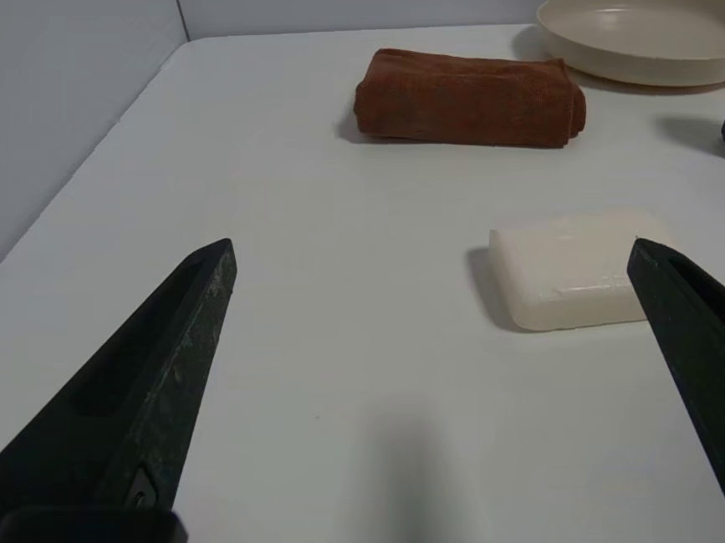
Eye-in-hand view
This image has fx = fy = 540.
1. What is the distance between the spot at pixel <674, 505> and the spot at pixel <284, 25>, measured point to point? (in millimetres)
approximately 568 mm
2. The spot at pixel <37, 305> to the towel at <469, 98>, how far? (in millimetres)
approximately 295 mm
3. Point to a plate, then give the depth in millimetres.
<651, 32>, 509 mm
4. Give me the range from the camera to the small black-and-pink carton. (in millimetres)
can't see any small black-and-pink carton
